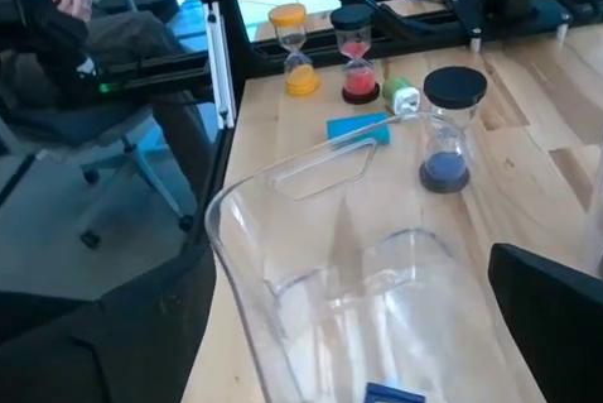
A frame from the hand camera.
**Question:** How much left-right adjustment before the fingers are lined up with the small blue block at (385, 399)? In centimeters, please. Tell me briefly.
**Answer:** Roughly 2.6 centimetres right.

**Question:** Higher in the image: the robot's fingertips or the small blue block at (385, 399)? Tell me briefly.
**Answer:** In the image, the robot's fingertips appear higher than the small blue block at (385, 399).

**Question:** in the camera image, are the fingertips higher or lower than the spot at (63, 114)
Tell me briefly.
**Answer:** The fingertips are lower in the camera image.

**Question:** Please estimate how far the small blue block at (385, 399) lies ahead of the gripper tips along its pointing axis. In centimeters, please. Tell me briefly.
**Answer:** That'd be 8.1 centimetres.

